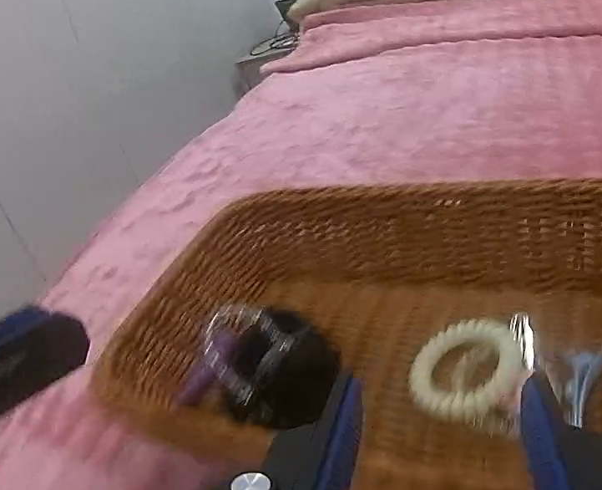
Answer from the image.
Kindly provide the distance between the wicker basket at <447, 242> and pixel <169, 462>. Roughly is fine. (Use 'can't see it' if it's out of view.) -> 21 centimeters.
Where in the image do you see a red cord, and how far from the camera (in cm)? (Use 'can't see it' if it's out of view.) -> can't see it
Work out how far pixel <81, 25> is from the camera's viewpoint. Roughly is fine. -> 123 centimeters.
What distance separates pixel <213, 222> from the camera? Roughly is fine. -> 36 centimeters.
